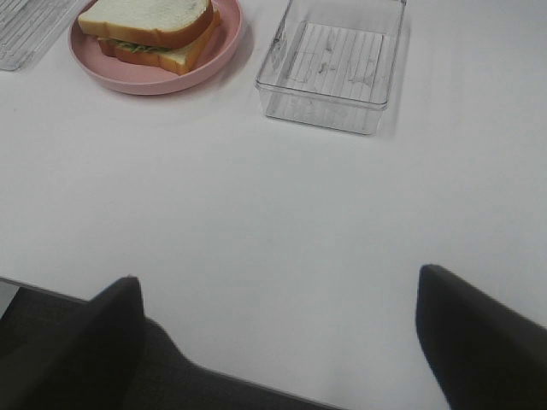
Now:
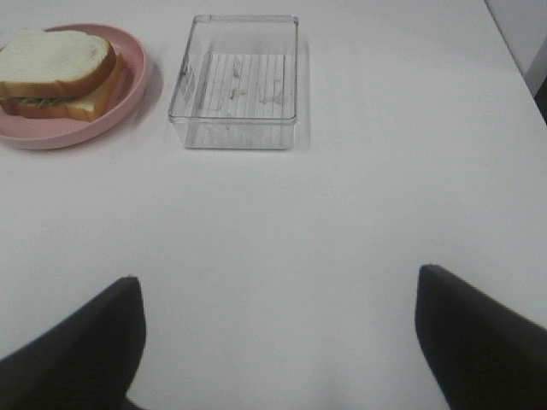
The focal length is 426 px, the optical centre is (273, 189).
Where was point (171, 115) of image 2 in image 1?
[258, 81]
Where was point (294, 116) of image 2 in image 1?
[384, 103]
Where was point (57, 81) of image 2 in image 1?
[155, 30]
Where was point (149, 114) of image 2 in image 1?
[235, 76]
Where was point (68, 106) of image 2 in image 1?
[161, 56]
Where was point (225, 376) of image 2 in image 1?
[268, 349]
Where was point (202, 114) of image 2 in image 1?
[287, 84]
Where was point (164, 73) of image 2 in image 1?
[256, 37]
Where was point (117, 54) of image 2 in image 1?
[215, 10]
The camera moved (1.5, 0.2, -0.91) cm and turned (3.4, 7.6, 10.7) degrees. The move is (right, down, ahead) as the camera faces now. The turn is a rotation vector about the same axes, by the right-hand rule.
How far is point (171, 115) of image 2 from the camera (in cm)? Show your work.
Same point in image 1: (258, 81)
Lens distortion: small
Corrected for the turn = (258, 81) rotated by (-3.4, -7.6, -10.7) degrees = (184, 116)
Disparity in x = 184 - 171 = 13 px
Pixels from centre = 184 - 273 = -89 px
Depth = (focal length × move right - pixels from centre × move ahead) / disparity = (426 × 1.5 - (-89) × (-0.91)) / 13 = (639 - 80.99) / 13 = 558.01 / 13 = 42.9 cm
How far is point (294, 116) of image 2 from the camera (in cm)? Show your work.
Same point in image 1: (384, 103)
Lens distortion: small
Corrected for the turn = (384, 103) rotated by (-3.4, -7.6, -10.7) degrees = (310, 117)
Disparity in x = 310 - 294 = 16 px
Pixels from centre = 310 - 273 = 37 px
Depth = (focal length × move right - pixels from centre × move ahead) / disparity = (426 × 1.5 - 37 × (-0.91)) / 16 = (639 - (-33.67)) / 16 = 672.67 / 16 = 42.0 cm
